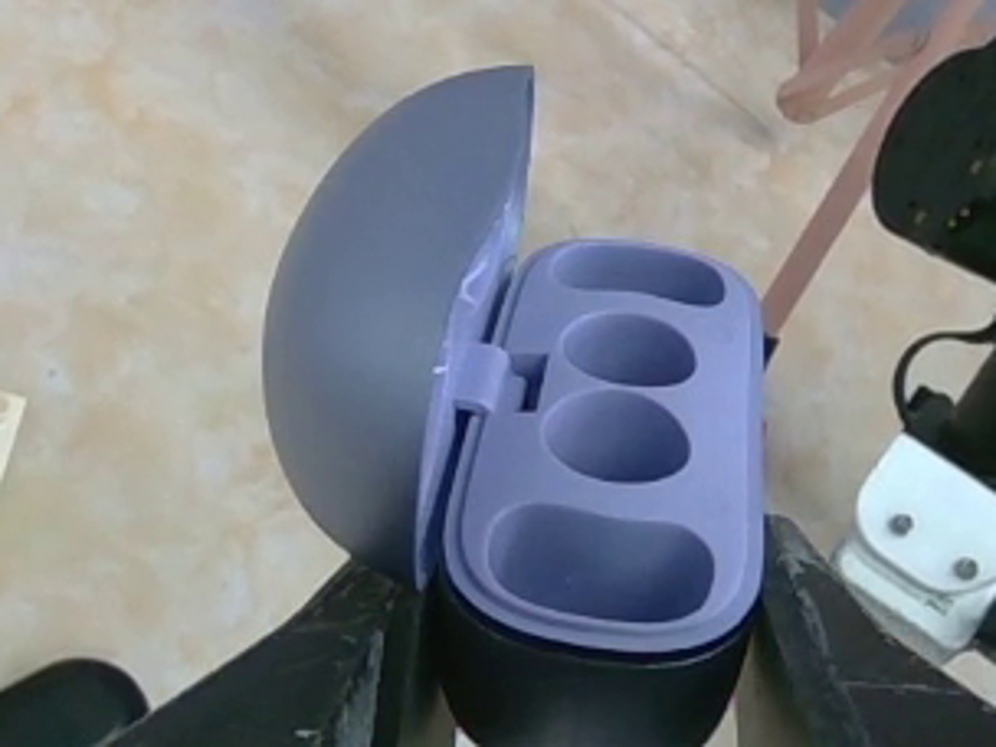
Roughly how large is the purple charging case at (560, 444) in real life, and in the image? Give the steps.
Actual size ~ 5.7 cm
Endpoints: (349, 149), (733, 685)
Size in pixels = sqrt((733 - 349)**2 + (685 - 149)**2) = 659 px
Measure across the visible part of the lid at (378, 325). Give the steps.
Actual size ~ 4.4 cm
Endpoints: (327, 531), (439, 83)
Size in pixels = sqrt((439 - 327)**2 + (531 - 83)**2) = 462 px
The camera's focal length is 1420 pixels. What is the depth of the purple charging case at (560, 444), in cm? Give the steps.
Depth = focal length * actual size / size in pixels = 1420 * 5.7 / 659 = 12.3 cm
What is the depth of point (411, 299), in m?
0.116
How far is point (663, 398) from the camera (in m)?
0.132
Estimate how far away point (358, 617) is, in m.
0.108
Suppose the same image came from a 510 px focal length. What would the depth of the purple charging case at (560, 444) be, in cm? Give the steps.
Depth = focal length * actual size / size in pixels = 510 * 5.7 / 659 = 4.4 cm
